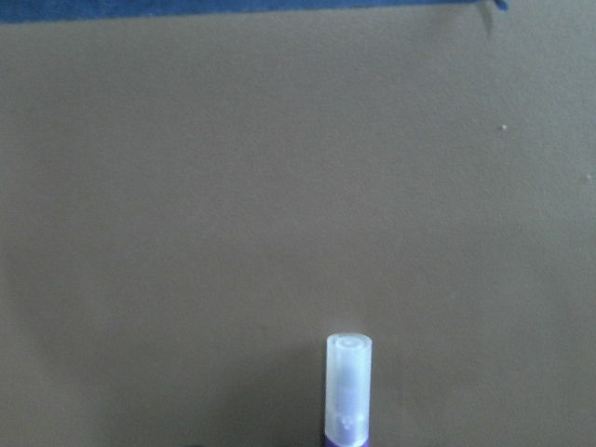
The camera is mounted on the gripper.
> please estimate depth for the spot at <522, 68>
~5.8 inches
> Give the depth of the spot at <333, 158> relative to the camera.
~5.9 inches
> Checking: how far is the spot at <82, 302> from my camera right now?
~6.1 inches
